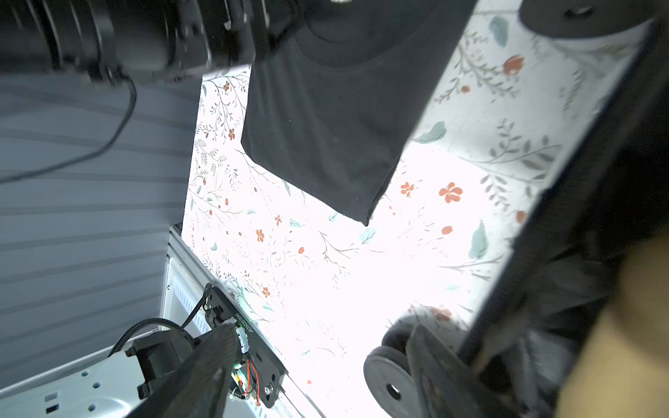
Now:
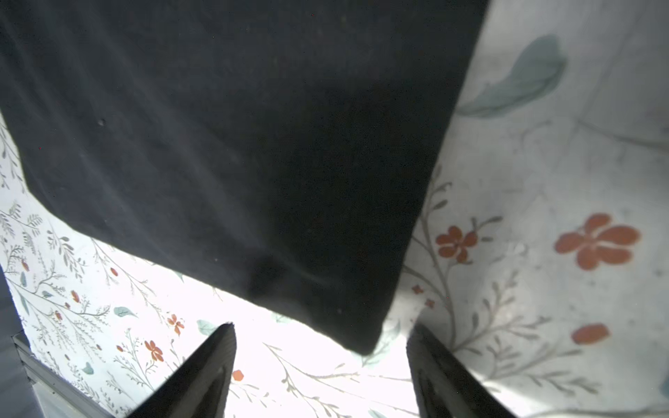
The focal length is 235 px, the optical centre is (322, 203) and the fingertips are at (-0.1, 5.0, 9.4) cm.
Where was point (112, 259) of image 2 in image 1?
[257, 182]
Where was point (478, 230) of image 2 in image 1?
[414, 184]
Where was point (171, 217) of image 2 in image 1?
[304, 159]
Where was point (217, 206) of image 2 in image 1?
[323, 157]
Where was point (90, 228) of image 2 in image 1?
[264, 161]
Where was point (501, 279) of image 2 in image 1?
[420, 205]
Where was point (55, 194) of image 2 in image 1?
[255, 144]
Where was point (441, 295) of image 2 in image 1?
[398, 210]
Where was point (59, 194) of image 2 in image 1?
[257, 144]
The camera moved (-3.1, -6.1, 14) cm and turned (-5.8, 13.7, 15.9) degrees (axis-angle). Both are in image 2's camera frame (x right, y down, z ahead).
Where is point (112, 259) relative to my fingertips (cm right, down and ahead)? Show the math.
Same point in image 1: (257, 182)
Lens distortion: small, but non-square pixels can throw off triangulation
Depth by eye ~ 16.9 cm
Right of the camera ~ -15.2 cm
Down from the camera ~ 3.7 cm
From the fingertips = (right, down, depth) - fingertips = (-15.2, 3.7, 16.9) - (-0.1, 5.0, 9.4) = (-15.1, -1.3, 7.5) cm
Between the fingers? no
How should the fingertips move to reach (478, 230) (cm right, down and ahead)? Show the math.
Same point in image 1: (414, 184)
Lens distortion: small
With the camera's turn undone = (414, 184) rotated by (5.8, -13.7, -15.9) degrees = (344, 146)
Disparity in x = 344 - 478 = -134 px
Pixels from centre = 344 - 322 = 22 px
Depth = (focal length * move right - pixels from centre * move ahead) / disparity = (235 * (-3.1) - 22 * 14) / (-134) = (-728.5 - 308) / (-134) = -1036.5 / (-134) = 7.7 cm
Right of the camera = (x - centre x) * depth / focal length = (478 - 322) * 7.7 / 235 = 5.1 cm
Down from the camera = (y - centre y) * depth / focal length = (230 - 203) * 7.7 / 235 = 0.9 cm
From the fingertips = (right, down, depth) - fingertips = (5.1, 0.9, 7.7) - (-0.1, 5.0, 9.4) = (5.2, -4.1, -1.7) cm
Between the fingers? no
